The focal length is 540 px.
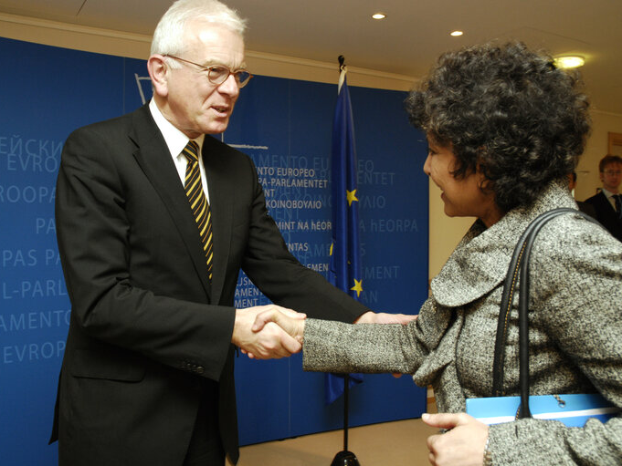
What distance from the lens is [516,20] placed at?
3445 millimetres

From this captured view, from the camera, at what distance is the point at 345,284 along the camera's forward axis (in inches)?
147

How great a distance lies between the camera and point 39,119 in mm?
3128

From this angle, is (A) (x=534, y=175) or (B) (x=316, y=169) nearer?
(A) (x=534, y=175)

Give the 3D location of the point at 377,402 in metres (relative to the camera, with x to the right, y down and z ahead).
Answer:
(0.53, 1.36, 4.31)

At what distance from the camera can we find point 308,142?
158 inches

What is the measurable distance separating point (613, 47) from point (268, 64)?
257 centimetres

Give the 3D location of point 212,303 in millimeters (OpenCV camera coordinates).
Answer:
(-274, 195, 1486)

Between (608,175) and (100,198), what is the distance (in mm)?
5499

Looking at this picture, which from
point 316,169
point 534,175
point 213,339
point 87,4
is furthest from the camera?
point 316,169

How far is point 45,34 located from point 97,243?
2.44m

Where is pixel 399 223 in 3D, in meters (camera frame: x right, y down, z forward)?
(0.72, -0.07, 4.41)

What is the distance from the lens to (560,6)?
3.23m

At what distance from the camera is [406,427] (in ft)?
14.1

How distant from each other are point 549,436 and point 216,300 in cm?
90

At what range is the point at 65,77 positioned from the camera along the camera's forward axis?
3.19 meters

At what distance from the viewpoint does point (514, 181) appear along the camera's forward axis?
40.3 inches

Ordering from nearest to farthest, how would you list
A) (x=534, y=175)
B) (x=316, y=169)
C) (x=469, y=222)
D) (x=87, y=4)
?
(x=534, y=175), (x=87, y=4), (x=316, y=169), (x=469, y=222)

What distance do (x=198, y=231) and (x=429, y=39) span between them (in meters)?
2.81

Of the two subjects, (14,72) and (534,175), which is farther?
(14,72)

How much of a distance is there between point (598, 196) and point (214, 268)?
17.5ft

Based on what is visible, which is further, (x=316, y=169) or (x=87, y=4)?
(x=316, y=169)

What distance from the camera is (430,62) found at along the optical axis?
4.23 m
